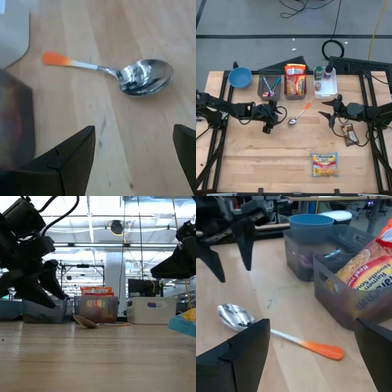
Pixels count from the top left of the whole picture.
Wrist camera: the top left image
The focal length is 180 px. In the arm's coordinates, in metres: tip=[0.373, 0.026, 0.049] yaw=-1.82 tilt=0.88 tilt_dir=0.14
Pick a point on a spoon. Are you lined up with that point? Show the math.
Spoon: pixel (131, 75)
Going straight down, the gripper lands at: (154, 145)
Gap right in the image: about -0.011 m
Gap up in the image: about 0.062 m
Image right, in the arm's axes = (cos(yaw), sin(yaw)) = (cos(-1.82), sin(-1.82)) = (-0.247, -0.969)
Image up, in the arm's axes = (-sin(yaw), cos(yaw)) = (0.969, -0.247)
Move = gap right * image right + gap up * image up = -0.011 * (-0.247, -0.969) + 0.062 * (0.969, -0.247) = (0.063, -0.005) m
Goal = tip + move = (0.373, 0.026) + (0.063, -0.005) = (0.436, 0.021) m
Length of the move = sqrt(0.063^2 + (-0.005)^2) = 0.063 m
Lined up (within 0.02 m)? 0.063 >= 0.02, so no
